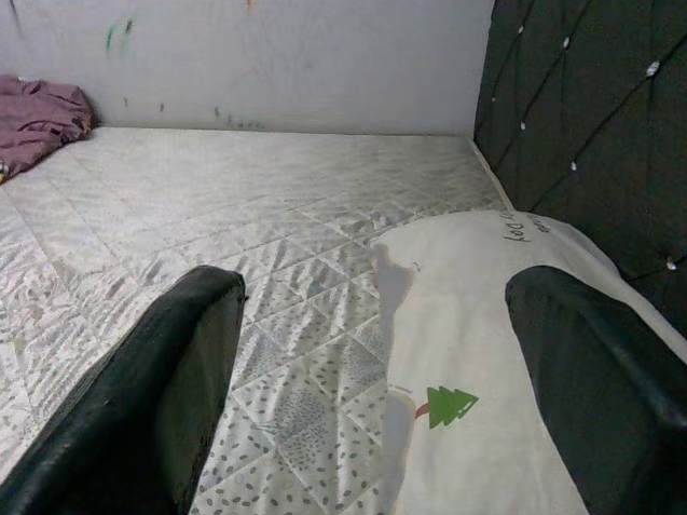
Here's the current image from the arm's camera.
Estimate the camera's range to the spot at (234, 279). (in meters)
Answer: 0.096m.
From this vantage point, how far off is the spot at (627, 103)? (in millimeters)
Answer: 587mm.
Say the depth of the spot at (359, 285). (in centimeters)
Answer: 75.5cm.
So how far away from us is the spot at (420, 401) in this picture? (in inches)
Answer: 16.0in.
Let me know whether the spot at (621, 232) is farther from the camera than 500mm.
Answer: Yes.
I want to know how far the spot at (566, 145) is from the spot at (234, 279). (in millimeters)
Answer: 797mm.
